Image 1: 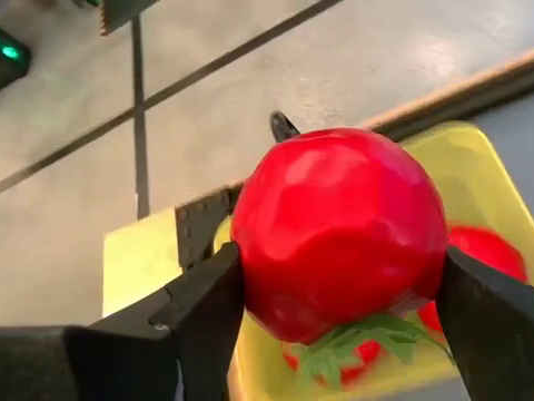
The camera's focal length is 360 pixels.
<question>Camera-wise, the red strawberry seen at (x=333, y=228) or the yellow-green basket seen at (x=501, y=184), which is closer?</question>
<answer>red strawberry</answer>
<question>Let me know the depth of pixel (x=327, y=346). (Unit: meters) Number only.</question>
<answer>0.10</answer>
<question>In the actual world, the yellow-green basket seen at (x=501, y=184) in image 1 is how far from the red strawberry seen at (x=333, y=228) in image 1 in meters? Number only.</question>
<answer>0.17</answer>
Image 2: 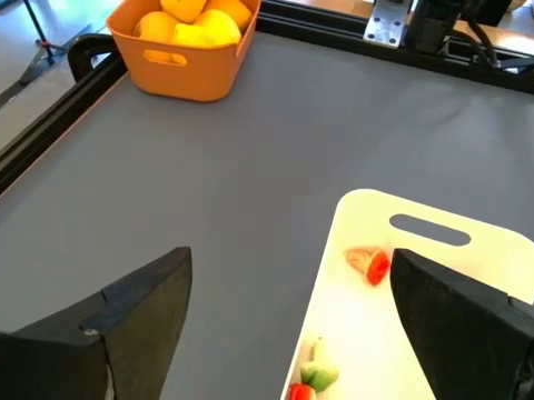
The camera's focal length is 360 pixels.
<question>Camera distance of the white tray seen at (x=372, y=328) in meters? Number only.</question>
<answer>0.27</answer>
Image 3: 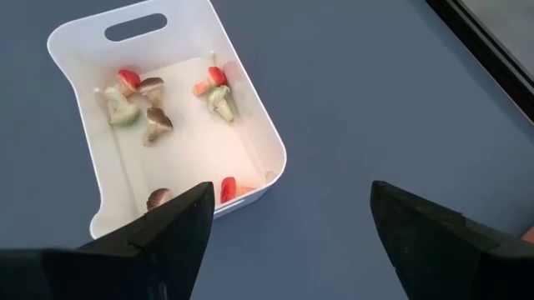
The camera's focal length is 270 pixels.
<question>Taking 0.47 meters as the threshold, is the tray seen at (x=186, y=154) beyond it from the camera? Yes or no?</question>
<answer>no</answer>
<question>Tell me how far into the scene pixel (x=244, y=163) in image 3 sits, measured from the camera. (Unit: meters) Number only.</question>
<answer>0.27</answer>
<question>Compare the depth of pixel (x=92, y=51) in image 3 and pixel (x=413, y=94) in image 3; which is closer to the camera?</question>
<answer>pixel (x=92, y=51) in image 3</answer>
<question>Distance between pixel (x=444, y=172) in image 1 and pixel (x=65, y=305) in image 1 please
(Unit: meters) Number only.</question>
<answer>1.77</answer>
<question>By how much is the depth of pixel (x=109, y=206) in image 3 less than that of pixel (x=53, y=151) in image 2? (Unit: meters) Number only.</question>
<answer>0.17</answer>
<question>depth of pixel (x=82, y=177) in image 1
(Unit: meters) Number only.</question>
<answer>1.91</answer>
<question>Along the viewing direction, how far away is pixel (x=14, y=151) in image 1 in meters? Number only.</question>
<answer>2.38</answer>
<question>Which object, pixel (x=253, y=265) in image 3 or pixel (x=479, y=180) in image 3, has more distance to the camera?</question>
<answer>pixel (x=479, y=180) in image 3</answer>
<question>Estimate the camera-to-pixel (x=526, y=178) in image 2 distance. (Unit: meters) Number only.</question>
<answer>0.39</answer>
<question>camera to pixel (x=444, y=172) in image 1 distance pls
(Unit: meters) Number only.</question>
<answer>0.24</answer>
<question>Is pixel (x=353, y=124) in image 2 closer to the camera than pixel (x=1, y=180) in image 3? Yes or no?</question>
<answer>no</answer>
